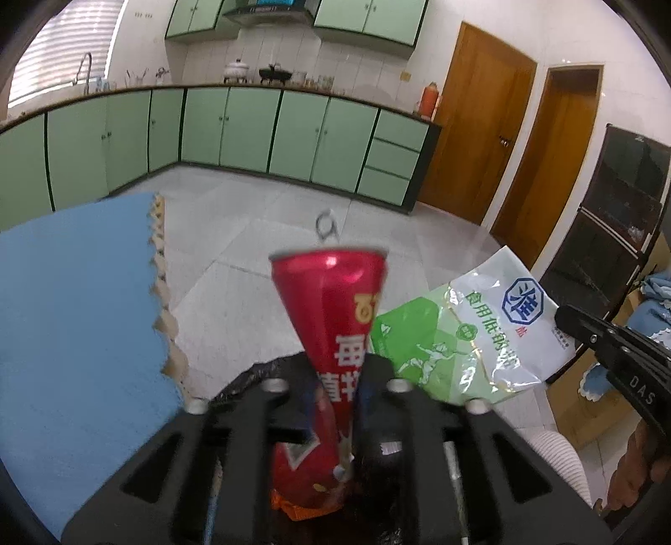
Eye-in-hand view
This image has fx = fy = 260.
<question>From this vantage point, how far off is the spot at pixel (485, 188)?
a. 1.08m b. 4.78m c. 2.28m</question>
<answer>c. 2.28m</answer>
<question>dist the spot at pixel (211, 149) to the spot at pixel (237, 212)?
a. 0.70m b. 0.99m</question>
<answer>b. 0.99m</answer>
<question>Camera distance of the spot at pixel (237, 212)?
a. 2.51m b. 1.39m c. 4.53m d. 8.20m</question>
<answer>b. 1.39m</answer>
<question>how far is the spot at pixel (304, 237) from the spot at pixel (485, 188) in real life
a. 1.48m b. 1.05m c. 2.95m d. 2.09m</question>
<answer>d. 2.09m</answer>
